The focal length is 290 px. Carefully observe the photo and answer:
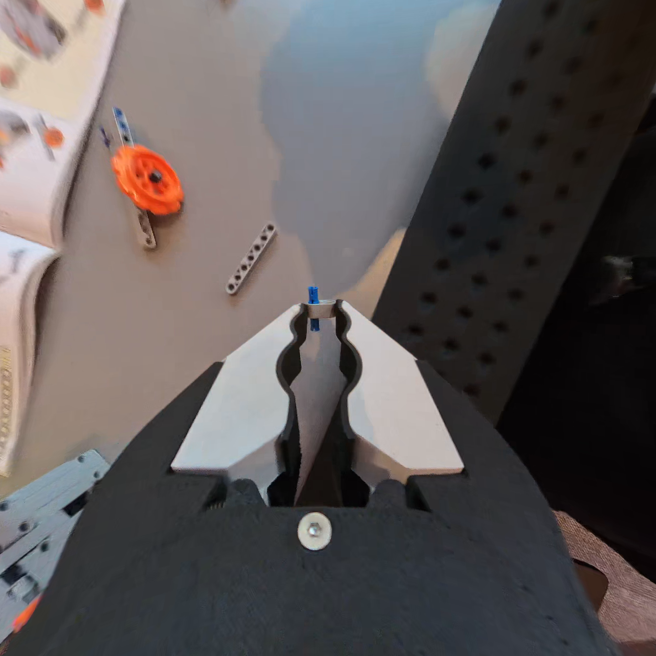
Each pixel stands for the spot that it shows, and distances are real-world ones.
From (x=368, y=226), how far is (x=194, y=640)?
198 millimetres

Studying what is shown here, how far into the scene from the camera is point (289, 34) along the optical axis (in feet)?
0.618

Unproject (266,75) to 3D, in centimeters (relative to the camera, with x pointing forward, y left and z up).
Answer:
(19.1, 4.1, 16.8)

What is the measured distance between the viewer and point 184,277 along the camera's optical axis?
204mm

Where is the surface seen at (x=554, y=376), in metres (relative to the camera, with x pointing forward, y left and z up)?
(0.194, -0.151, -0.032)

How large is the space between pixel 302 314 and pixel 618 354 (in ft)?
0.617

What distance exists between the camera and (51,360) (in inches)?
8.34

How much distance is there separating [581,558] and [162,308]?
4.680ft

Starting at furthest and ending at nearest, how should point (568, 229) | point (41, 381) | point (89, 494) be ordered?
point (41, 381), point (89, 494), point (568, 229)

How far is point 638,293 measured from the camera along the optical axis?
164 millimetres

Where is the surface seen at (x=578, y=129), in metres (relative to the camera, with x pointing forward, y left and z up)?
(0.167, -0.143, 0.114)

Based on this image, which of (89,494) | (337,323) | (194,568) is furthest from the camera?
(89,494)

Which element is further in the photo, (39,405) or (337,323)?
(39,405)

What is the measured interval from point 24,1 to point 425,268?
0.321 m

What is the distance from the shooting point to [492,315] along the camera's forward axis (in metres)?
0.177

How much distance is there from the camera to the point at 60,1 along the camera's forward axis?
191mm

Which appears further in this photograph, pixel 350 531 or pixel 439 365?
pixel 439 365

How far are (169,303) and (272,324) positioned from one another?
5.16 inches

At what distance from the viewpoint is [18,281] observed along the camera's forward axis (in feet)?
0.617

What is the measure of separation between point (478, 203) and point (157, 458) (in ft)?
0.646

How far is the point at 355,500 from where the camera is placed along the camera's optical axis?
191 mm

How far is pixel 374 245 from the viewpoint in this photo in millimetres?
197

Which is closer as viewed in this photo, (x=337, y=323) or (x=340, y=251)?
(x=337, y=323)
